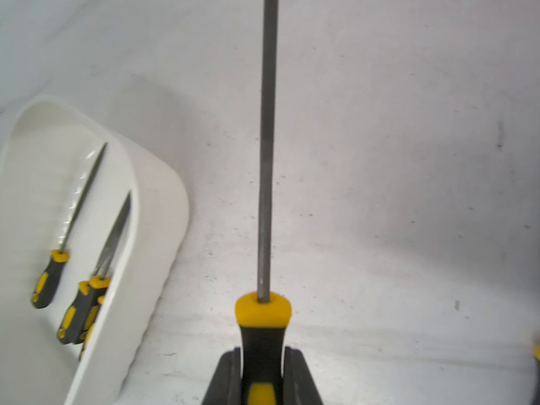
I'd like the distance from the camera to pixel (439,161). A rough figure will do. Don't use digits. sixteen centimetres
quick check: pixel (533,123) or pixel (242,318) closer to cam? pixel (242,318)
So which is further, pixel (232,5) or pixel (134,100)? pixel (134,100)
Is the distance from the camera to pixel (394,49) smaller than the distance from the camera to pixel (109,55)? yes
